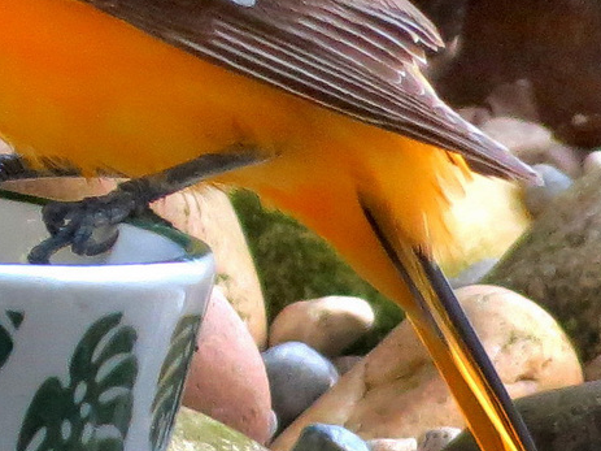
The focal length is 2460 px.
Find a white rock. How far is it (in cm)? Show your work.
Position in the image: (423, 390)
Edge pixels: (271, 443), (558, 329)
Apparent size = sqrt((558 - 271)^2 + (443 - 329)^2) = 309 px
True size ≈ 4.6 cm
Distance from the camera = focal length * true size / apparent size = 2460 * 4.6 / 309 = 36.6 cm
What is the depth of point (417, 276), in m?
0.300
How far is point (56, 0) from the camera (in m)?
0.284
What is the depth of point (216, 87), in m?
0.287
